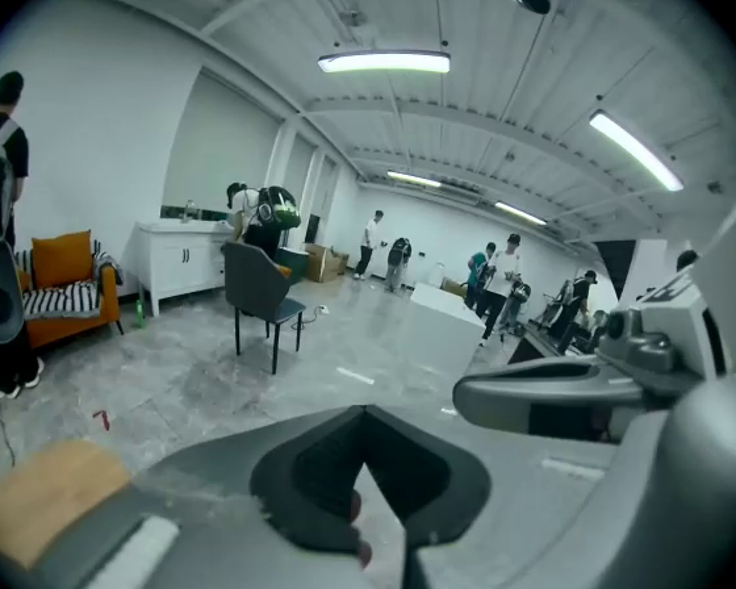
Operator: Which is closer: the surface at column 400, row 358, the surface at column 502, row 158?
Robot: Measured from the camera, the closer of the surface at column 400, row 358 and the surface at column 502, row 158 is the surface at column 400, row 358.
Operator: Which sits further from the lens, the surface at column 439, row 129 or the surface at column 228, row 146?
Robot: Given the surface at column 228, row 146 and the surface at column 439, row 129, the farther one from the lens is the surface at column 439, row 129.
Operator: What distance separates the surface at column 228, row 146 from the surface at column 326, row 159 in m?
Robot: The surface at column 326, row 159 lies at a distance from the surface at column 228, row 146 of about 2.33 m.
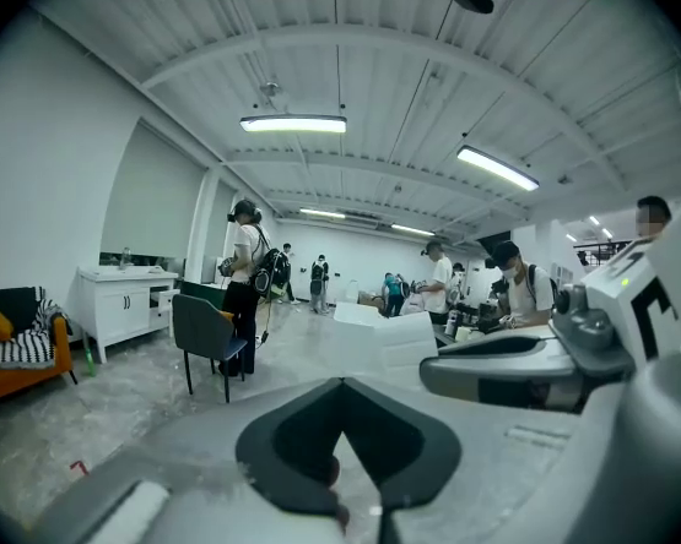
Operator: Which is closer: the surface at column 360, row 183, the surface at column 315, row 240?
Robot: Measured from the camera, the closer of the surface at column 360, row 183 and the surface at column 315, row 240 is the surface at column 360, row 183.
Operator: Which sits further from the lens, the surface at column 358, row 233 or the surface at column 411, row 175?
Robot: Given the surface at column 411, row 175 and the surface at column 358, row 233, the farther one from the lens is the surface at column 358, row 233.
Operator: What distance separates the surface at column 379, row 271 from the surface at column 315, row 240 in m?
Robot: The surface at column 315, row 240 lies at a distance from the surface at column 379, row 271 of about 1.97 m.
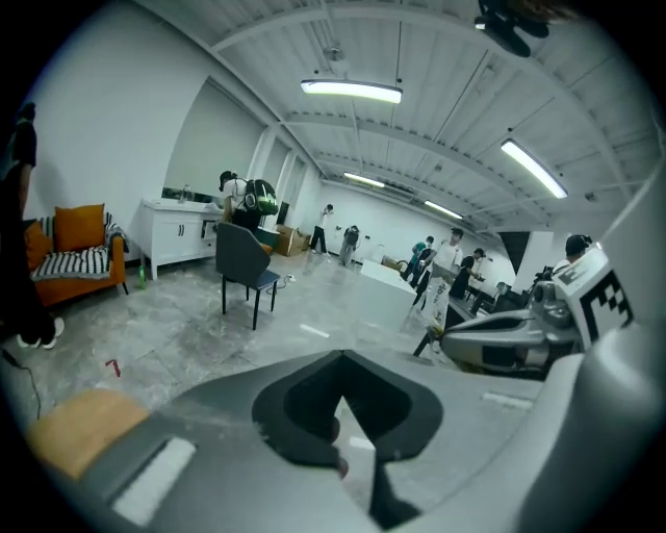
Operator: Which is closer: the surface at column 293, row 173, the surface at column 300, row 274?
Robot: Measured from the camera, the closer of the surface at column 293, row 173 and the surface at column 300, row 274 is the surface at column 300, row 274.
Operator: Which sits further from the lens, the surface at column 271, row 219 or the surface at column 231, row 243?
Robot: Given the surface at column 231, row 243 and the surface at column 271, row 219, the farther one from the lens is the surface at column 271, row 219.
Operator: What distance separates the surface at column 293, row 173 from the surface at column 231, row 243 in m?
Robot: The surface at column 231, row 243 lies at a distance from the surface at column 293, row 173 of about 3.78 m.
